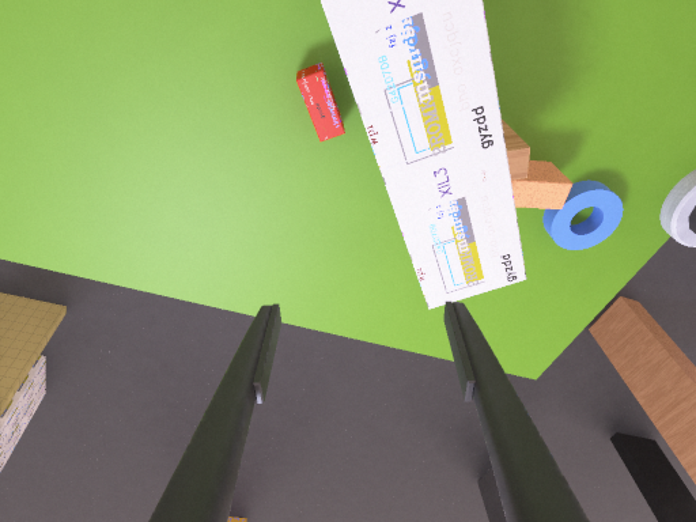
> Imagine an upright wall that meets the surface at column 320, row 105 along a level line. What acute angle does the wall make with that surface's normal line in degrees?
0°
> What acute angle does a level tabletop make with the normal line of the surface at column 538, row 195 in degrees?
90°
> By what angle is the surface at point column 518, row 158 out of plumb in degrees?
89°
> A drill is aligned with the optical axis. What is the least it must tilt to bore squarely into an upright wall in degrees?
53°
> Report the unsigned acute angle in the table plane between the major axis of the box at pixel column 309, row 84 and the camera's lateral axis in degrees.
71°
